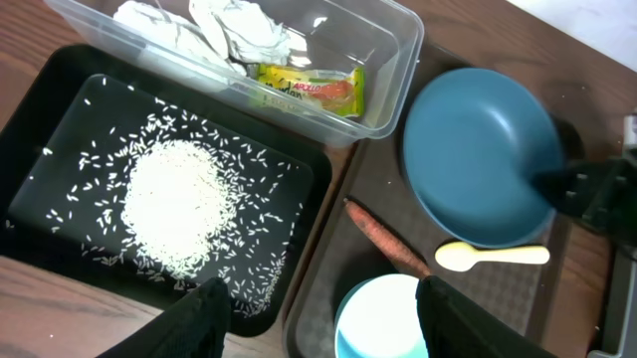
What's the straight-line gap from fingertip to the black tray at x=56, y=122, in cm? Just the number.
33.6
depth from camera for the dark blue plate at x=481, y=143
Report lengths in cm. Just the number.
40.6
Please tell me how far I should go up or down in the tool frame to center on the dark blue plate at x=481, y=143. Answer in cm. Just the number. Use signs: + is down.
6.6
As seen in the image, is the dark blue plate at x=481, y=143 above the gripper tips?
yes
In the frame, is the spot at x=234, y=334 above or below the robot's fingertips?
below
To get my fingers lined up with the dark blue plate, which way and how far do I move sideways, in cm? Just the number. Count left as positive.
-20.2
